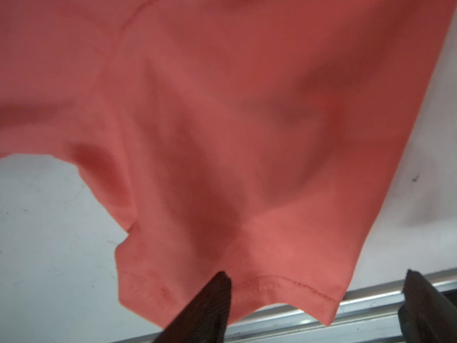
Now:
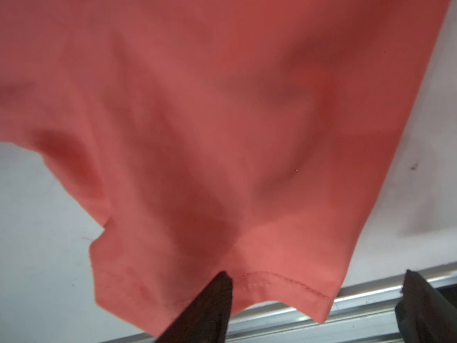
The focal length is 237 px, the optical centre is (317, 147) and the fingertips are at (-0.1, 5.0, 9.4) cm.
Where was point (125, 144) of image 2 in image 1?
[152, 158]
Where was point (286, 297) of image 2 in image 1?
[294, 299]
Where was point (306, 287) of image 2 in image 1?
[313, 290]
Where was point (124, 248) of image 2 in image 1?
[148, 252]
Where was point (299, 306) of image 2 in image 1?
[306, 309]
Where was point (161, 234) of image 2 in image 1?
[183, 240]
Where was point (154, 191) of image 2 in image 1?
[177, 200]
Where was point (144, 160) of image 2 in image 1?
[169, 172]
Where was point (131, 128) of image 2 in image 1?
[158, 143]
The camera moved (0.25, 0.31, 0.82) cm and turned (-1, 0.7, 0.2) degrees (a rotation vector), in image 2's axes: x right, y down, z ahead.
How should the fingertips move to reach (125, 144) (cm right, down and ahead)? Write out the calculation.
Match in image 1: (152, 158)
Lens distortion: small
With the camera's turn undone = (152, 158) rotated by (1, -0.7, -0.2) degrees = (148, 155)
Parallax in x = 148 − 125 = 23 px
Pixels from centre = 148 − 317 = -169 px
Depth = (focal length × move right − pixels from centre × move ahead) / parallax = (237 × 0.25 − (-169) × 0.82) / 23 = (59.25 − (-138.58)) / 23 = 197.83 / 23 = 8.6 cm
Right of the camera = (x − centre x) × depth / focal length = (125 − 317) × 8.6 / 237 = -7.0 cm
Down from the camera = (y − centre y) × depth / focal length = (144 − 147) × 8.6 / 237 = -0.1 cm
Offset = (right, down, depth) − fingertips = (-7.0, -0.1, 8.6) − (-0.1, 5.0, 9.4) = (-6.9, -5.1, -0.8) cm
If I closed now, would that point be between the fingertips? no
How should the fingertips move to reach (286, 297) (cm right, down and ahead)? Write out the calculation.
Match in image 1: (294, 299)
Lens distortion: small
With the camera's turn undone = (294, 299) rotated by (1, -0.7, -0.2) degrees = (292, 293)
Parallax in x = 292 − 286 = 6 px, too small to triangulate
Depth ≈ 13.0 cm
Right of the camera ≈ -1.7 cm
Down from the camera ≈ 7.7 cm
Offset = (right, down, depth) − fingertips = (-1.7, 7.7, 13.0) − (-0.1, 5.0, 9.4) = (-1.6, 2.7, 3.6) cm
If I closed now, would that point be between the fingertips? no
